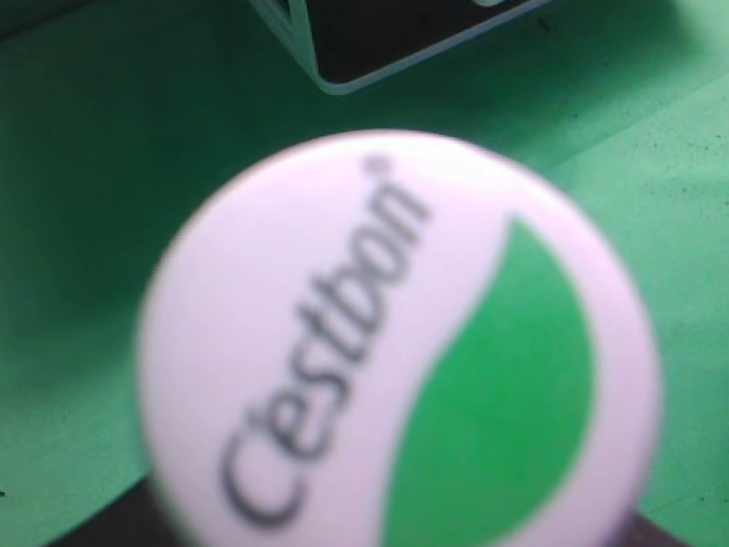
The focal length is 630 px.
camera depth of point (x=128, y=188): 0.478 meters
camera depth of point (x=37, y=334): 0.417 meters
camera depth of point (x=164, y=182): 0.480 meters
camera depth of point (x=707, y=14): 0.540 meters
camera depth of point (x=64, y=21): 0.576 meters
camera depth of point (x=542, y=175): 0.467 meters
